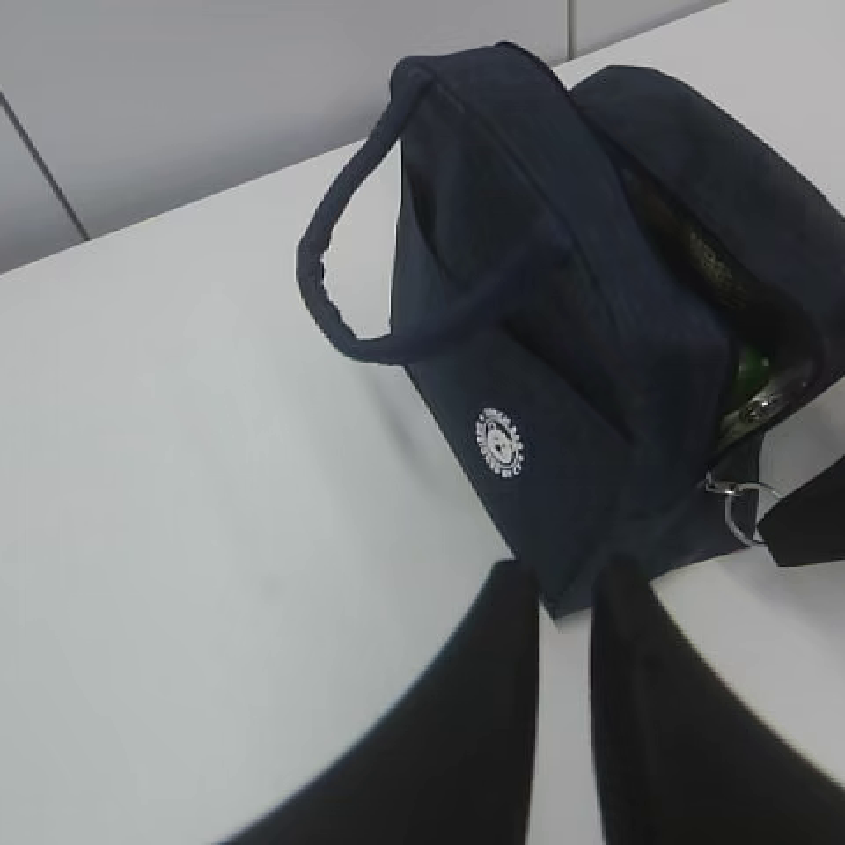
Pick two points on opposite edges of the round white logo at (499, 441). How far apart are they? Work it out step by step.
True size ≈ 3.3 cm
Edge pixels: (486, 409), (513, 476)
Apparent size = √((513 − 486)² + (476 − 409)²) = 72 px
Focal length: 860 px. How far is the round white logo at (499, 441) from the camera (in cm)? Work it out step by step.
Depth = focal length × true size ÷ apparent size = 860 × 3.3 ÷ 72 = 39.4 cm
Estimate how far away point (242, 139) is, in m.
0.636
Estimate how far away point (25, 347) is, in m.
0.536
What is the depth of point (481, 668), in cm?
8.8
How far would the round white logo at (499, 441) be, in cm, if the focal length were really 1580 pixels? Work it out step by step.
Depth = focal length × true size ÷ apparent size = 1580 × 3.3 ÷ 72 = 72.4 cm
